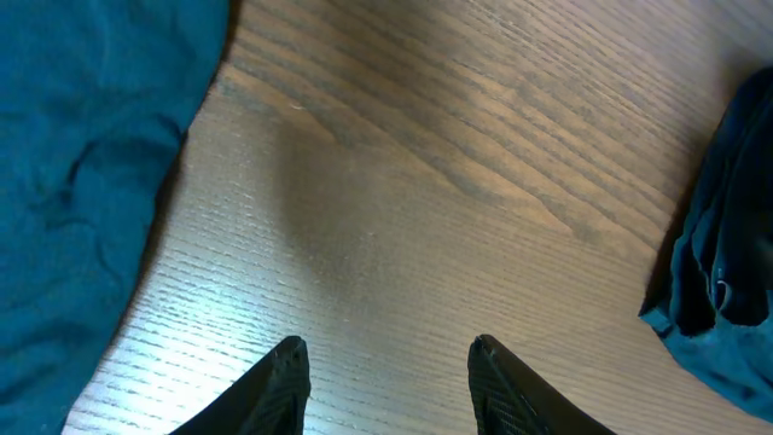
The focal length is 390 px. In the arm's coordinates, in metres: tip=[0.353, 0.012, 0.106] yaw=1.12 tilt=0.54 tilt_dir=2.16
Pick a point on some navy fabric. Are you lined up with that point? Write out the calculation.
Navy fabric: pixel (109, 62)
Spot straight below the gripper: (323, 281)
Error right in the image ≈ -0.090 m
Error up in the image ≈ 0.096 m
Image right, in the arm's axes = (cos(yaw), sin(yaw)) = (cos(1.12), sin(1.12)) = (0.436, 0.900)
Image up, in the arm's axes = (-sin(yaw), cos(yaw)) = (-0.900, 0.436)
Move = error right × image right + error up × image up = -0.090 × (0.436, 0.900) + 0.096 × (-0.900, 0.436) = (-0.126, -0.039) m
New position = tip + move = (0.353, 0.012) + (-0.126, -0.039) = (0.227, -0.027) m
Length of the move = √((-0.126)² + (-0.039)²) = 0.132 m
Lined up (within 0.02 m)? 0.132 ≥ 0.02, so no
